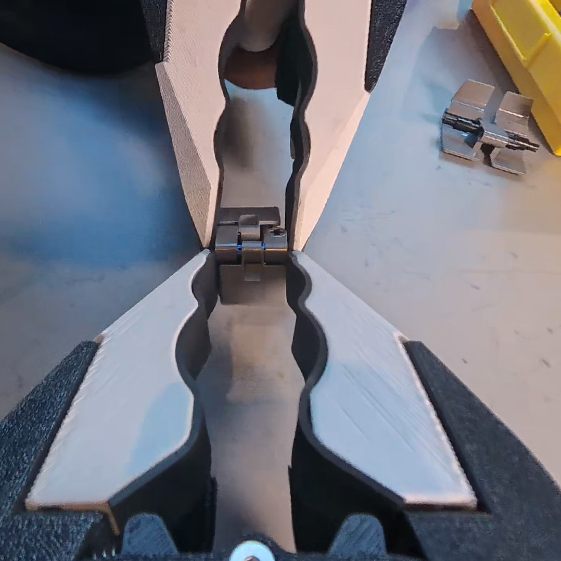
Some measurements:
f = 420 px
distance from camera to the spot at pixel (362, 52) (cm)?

15.3 centimeters.

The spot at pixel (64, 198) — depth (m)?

0.202 meters from the camera.

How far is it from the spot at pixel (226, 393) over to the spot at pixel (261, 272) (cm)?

5.4 centimeters or so.

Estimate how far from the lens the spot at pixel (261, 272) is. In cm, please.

I'd say 15.0 centimeters.

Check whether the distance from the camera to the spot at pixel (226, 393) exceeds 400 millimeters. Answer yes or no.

No.

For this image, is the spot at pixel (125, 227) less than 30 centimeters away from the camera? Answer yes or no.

Yes.

